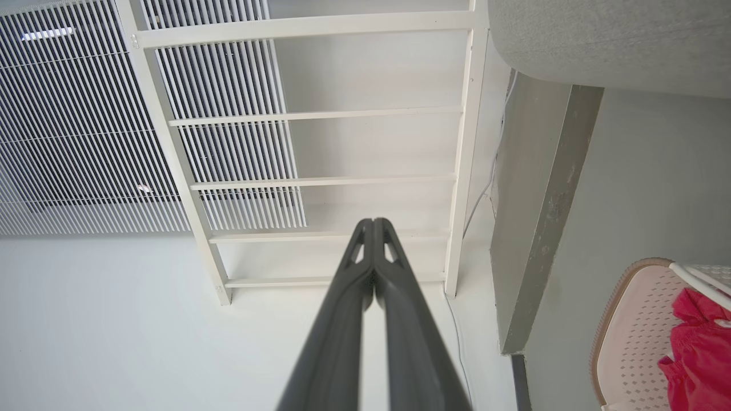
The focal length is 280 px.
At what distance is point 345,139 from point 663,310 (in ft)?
2.577

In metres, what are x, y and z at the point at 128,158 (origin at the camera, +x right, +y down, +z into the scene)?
(-0.762, -0.148, 0.901)

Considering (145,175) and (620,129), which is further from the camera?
(145,175)

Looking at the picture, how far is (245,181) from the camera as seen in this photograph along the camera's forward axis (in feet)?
2.819

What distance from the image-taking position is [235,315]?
0.964m

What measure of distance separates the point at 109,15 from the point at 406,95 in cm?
81.6

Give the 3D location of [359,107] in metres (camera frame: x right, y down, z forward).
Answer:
(-0.008, -0.291, 0.840)

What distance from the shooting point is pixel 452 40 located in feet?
2.465

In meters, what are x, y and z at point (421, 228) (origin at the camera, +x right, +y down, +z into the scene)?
(0.221, 0.090, 1.060)

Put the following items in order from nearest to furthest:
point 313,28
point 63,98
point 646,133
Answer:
1. point 646,133
2. point 313,28
3. point 63,98

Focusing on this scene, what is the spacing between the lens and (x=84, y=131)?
85.6 cm

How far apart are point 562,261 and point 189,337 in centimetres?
116.2

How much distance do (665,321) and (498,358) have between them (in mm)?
767

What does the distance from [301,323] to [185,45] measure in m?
0.866

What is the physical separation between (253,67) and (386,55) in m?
0.359

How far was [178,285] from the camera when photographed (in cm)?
99.3

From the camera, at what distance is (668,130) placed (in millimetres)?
410

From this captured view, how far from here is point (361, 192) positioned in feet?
3.247

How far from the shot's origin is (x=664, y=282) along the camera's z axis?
0.337 m

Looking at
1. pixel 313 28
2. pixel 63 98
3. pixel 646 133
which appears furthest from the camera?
pixel 63 98

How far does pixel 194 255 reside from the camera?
3.357 ft

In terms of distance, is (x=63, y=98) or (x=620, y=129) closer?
(x=620, y=129)

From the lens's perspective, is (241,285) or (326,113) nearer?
(326,113)
